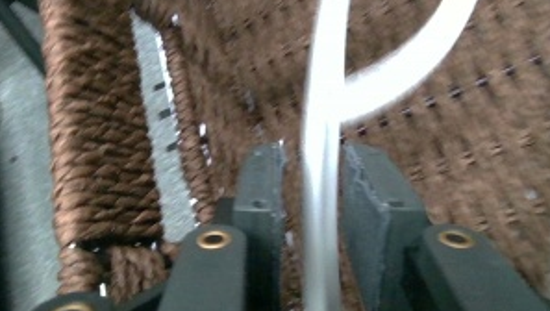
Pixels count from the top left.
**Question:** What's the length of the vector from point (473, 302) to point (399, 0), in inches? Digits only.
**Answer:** 6.4

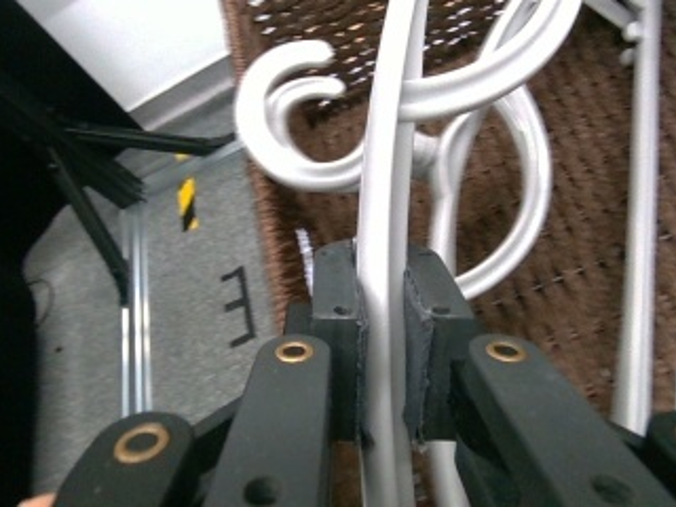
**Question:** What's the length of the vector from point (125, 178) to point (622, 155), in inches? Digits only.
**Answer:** 51.7

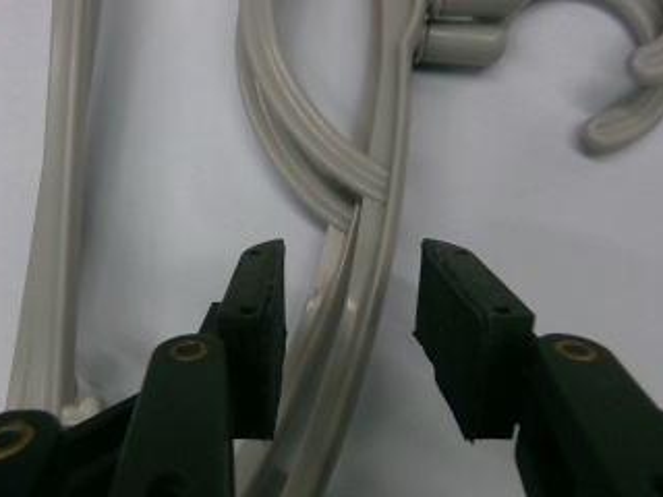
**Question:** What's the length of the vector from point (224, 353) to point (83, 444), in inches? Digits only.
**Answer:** 0.9

